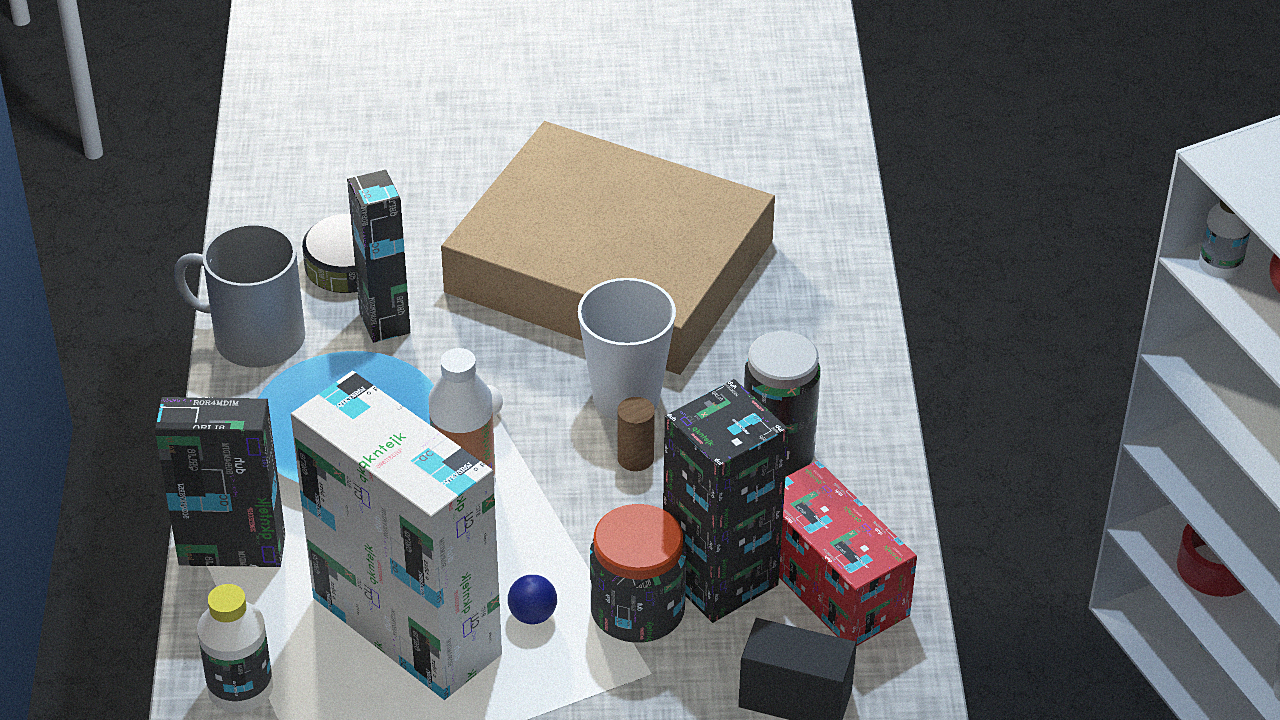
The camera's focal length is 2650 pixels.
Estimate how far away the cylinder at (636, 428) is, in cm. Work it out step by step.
Actual size ≈ 6.9 cm
Endpoints: (636, 397), (636, 470)
Size in the image = 470 − 397 = 73 px
Distance = focal length × actual size / size in the image = 2650 × 6.9 / 73 = 250.5 cm
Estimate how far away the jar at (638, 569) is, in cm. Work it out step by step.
Actual size ≈ 11.8 cm
Endpoints: (638, 504), (638, 642)
Size in the image = 642 − 504 = 138 px
Distance = focal length × actual size / size in the image = 2650 × 11.8 / 138 = 226.6 cm
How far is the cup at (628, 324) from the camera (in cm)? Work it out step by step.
Actual size ≈ 11.0 cm
Endpoints: (620, 278), (641, 396)
Size in the image = √((641 − 620)² + (396 − 278)²) = 120 px
Distance = focal length × actual size / size in the image = 2650 × 11.0 / 120 = 242.9 cm
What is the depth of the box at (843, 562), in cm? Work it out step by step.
Actual size ≈ 14.2 cm
Endpoints: (784, 503), (901, 620)
Size in the image = √((901 − 784)² + (620 − 503)²) = 165 px
Distance = focal length × actual size / size in the image = 2650 × 14.2 / 165 = 228.1 cm
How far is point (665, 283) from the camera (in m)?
2.49
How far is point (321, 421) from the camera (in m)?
2.13
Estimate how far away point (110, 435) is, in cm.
370.5
